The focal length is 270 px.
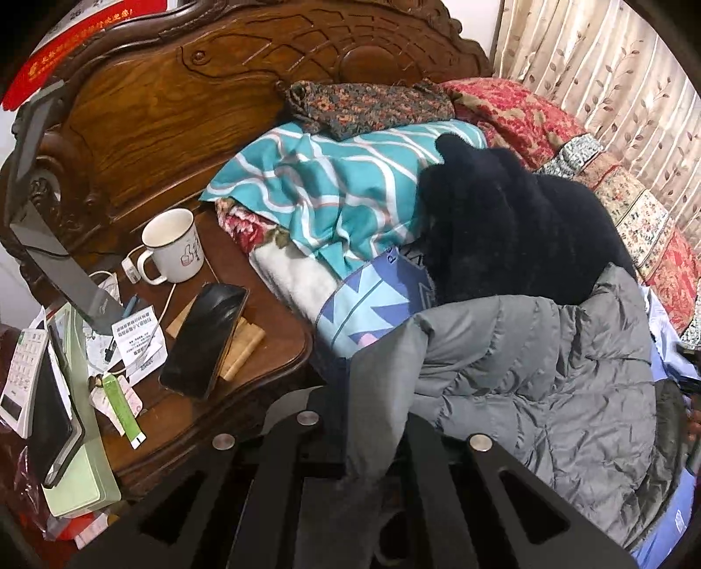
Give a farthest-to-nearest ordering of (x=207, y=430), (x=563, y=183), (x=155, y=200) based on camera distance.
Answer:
(x=155, y=200) > (x=563, y=183) > (x=207, y=430)

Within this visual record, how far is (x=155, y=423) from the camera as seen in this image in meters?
0.245

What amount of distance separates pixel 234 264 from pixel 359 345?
0.240 meters

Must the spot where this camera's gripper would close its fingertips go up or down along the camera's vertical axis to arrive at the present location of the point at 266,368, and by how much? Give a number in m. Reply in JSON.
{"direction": "down", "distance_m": 0.052}

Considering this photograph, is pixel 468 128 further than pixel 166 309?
Yes

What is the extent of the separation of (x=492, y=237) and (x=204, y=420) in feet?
1.360

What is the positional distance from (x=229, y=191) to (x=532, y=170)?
773 mm

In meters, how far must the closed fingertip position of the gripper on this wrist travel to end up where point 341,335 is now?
0.211

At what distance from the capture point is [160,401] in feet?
0.863

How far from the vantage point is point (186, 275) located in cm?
36.9

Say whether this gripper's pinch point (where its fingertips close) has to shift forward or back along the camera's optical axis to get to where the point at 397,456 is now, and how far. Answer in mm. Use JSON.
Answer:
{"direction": "back", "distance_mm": 64}

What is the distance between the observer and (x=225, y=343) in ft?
0.965

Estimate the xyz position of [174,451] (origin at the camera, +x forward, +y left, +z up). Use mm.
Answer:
(241, 219, -193)

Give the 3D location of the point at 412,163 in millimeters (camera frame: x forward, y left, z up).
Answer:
(367, -95, 204)

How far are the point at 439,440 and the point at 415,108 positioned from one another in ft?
2.270

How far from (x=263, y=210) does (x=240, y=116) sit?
0.805 ft

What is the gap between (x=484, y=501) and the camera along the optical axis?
0.043 m

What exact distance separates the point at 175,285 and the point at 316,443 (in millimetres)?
413

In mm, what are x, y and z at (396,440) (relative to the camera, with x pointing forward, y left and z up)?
(67, -13, -40)

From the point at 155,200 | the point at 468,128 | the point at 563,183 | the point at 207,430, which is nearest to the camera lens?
the point at 207,430

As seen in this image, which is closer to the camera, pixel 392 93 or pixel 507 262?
pixel 507 262

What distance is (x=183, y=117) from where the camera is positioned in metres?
0.357

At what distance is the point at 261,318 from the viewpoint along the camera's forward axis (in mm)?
350

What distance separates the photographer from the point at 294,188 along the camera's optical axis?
1.324 ft

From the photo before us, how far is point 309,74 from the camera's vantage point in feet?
1.532

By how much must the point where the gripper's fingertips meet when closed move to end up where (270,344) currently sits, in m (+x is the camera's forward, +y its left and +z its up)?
(0.200, 0.102, -0.025)

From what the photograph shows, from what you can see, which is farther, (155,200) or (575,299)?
(155,200)
